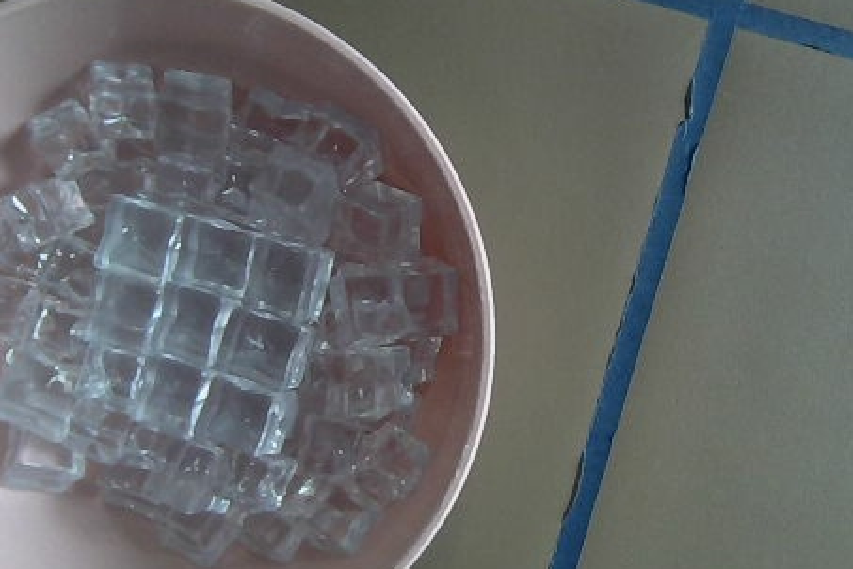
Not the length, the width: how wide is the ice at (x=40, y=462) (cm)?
1.7
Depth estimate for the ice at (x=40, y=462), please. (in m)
0.297
